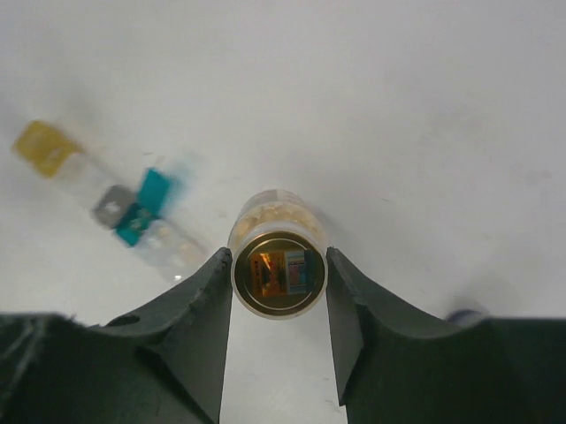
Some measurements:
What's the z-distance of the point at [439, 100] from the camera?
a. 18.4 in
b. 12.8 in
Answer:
b
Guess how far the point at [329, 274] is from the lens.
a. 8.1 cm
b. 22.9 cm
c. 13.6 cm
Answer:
c
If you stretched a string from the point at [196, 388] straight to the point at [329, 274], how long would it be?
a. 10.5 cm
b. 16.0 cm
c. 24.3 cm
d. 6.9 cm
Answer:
d
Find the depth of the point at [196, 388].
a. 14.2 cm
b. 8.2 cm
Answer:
b
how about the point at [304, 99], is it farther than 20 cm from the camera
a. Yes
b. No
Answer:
a
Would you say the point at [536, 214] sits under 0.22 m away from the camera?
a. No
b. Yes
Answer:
a
